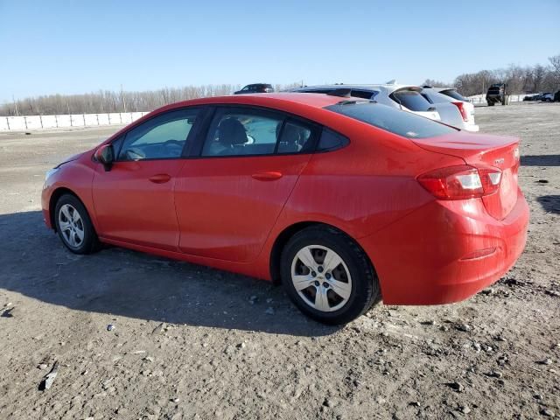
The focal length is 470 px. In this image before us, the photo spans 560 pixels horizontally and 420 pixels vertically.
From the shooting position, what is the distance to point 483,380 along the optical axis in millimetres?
2637

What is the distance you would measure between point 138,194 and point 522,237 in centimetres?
317

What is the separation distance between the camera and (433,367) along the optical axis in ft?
9.13

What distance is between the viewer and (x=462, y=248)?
279 cm

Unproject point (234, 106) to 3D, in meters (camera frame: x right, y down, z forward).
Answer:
(-0.37, -0.85, 3.88)

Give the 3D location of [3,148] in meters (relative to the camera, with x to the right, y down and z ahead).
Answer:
(-11.95, -2.67, 20.38)

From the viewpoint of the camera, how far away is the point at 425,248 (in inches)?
112

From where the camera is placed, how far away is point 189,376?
9.24ft

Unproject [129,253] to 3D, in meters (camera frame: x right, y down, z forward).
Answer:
(-1.65, 0.47, 5.13)

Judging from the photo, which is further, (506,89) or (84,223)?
(506,89)

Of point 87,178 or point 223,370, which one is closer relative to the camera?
point 223,370

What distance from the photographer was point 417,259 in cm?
288

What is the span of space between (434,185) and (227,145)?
174 cm

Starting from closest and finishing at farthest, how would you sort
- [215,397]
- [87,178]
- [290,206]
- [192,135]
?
[215,397] → [290,206] → [192,135] → [87,178]

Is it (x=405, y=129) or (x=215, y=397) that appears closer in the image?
(x=215, y=397)

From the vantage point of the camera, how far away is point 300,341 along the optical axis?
316cm

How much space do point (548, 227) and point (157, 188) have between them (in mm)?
4292

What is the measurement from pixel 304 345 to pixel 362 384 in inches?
21.8

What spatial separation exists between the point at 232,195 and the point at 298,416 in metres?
1.74

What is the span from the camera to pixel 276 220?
338cm

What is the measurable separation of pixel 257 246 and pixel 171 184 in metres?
1.01

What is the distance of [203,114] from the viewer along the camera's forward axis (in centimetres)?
402

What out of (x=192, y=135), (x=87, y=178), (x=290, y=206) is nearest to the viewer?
(x=290, y=206)
